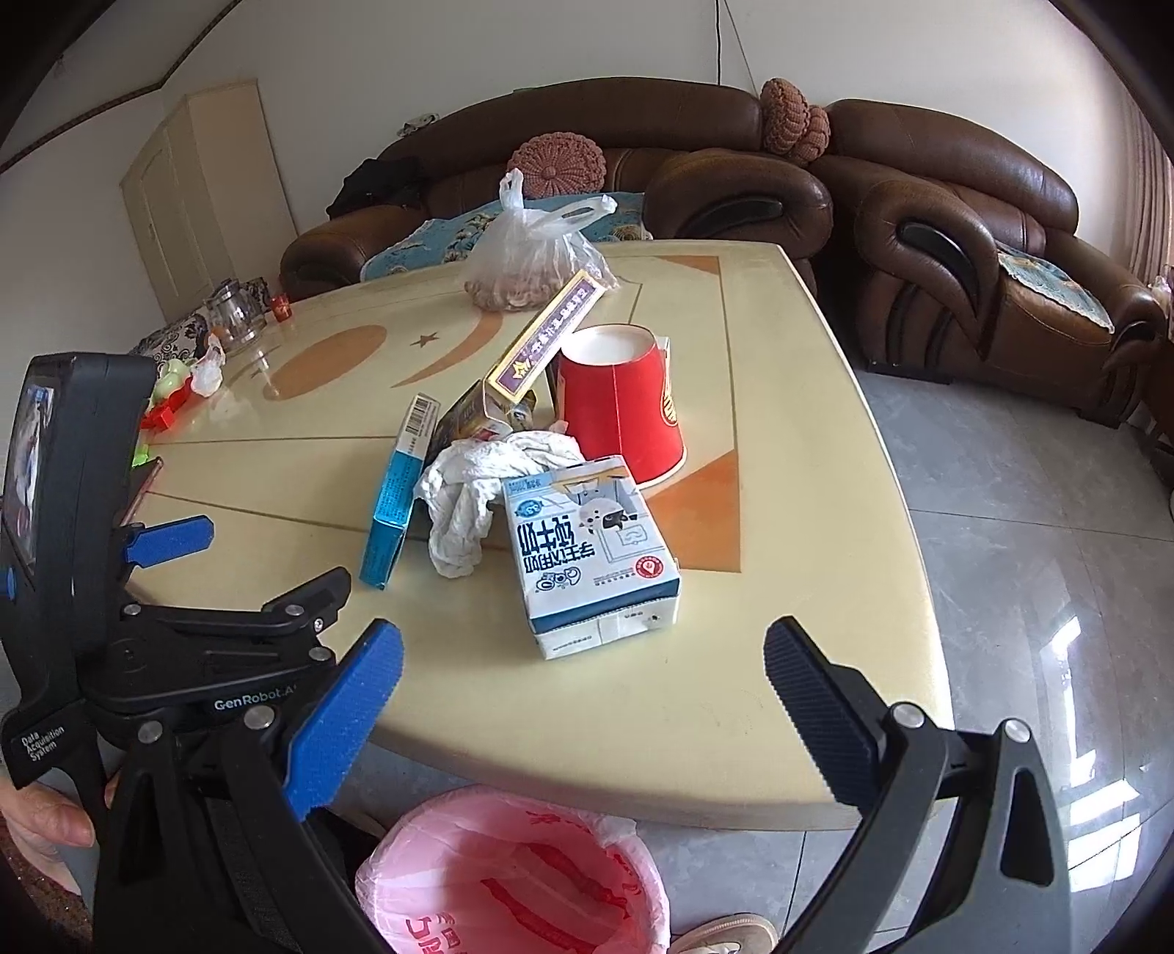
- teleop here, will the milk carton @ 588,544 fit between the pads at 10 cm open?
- yep
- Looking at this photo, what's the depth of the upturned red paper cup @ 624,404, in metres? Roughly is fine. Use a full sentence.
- In camera coordinates, the upturned red paper cup @ 624,404 has a depth of 0.23 m.
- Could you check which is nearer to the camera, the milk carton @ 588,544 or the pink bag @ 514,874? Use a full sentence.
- Between the milk carton @ 588,544 and the pink bag @ 514,874, the lens is nearest to the milk carton.
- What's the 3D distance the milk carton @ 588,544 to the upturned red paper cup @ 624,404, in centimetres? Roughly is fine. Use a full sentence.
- The distance separating the milk carton @ 588,544 and the upturned red paper cup @ 624,404 is roughly 8 cm.
